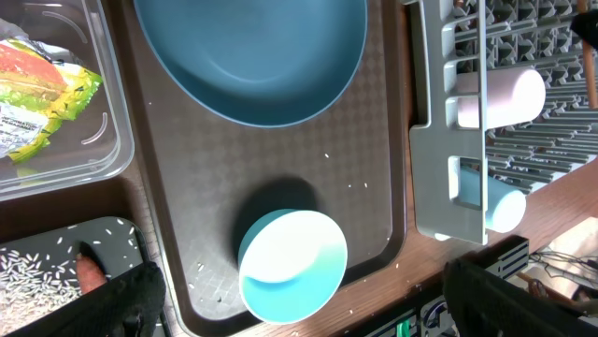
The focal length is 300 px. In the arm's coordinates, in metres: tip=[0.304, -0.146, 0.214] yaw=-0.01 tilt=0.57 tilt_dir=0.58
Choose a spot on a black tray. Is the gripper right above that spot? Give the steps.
Black tray: at (231, 171)
Spot straight below the gripper: (190, 172)
Gap right in the image: about 0.039 m
Gap up in the image: about -0.002 m
Image right, in the arm's axes = (cos(yaw), sin(yaw)) = (cos(-0.01), sin(-0.01)) = (1.000, -0.010)
Image up, in the arm's axes = (-sin(yaw), cos(yaw)) = (0.010, 1.000)
Move = gap right * image right + gap up * image up = 0.039 * (1.000, -0.010) + (-0.002) * (0.010, 1.000) = (0.039, -0.002) m
Goal = tip + move = (0.304, -0.146) + (0.039, -0.002) = (0.343, -0.148) m
Length of the move = sqrt(0.039^2 + (-0.002)^2) = 0.039 m
Lined up (within 0.02 m)? 0.039 >= 0.02, so no
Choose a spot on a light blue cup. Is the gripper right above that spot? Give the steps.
Light blue cup: at (285, 300)
Spot straight below the gripper: (190, 172)
Gap right in the image: about 0.089 m
Gap up in the image: about -0.145 m
Image right, in the arm's axes = (cos(yaw), sin(yaw)) = (cos(-0.01), sin(-0.01)) = (1.000, -0.010)
Image up, in the arm's axes = (-sin(yaw), cos(yaw)) = (0.010, 1.000)
Move = gap right * image right + gap up * image up = 0.089 * (1.000, -0.010) + (-0.145) * (0.010, 1.000) = (0.088, -0.146) m
Goal = tip + move = (0.304, -0.146) + (0.088, -0.146) = (0.392, -0.292) m
Length of the move = sqrt(0.088^2 + (-0.146)^2) = 0.170 m
Lined up (within 0.02 m)? 0.170 >= 0.02, so no
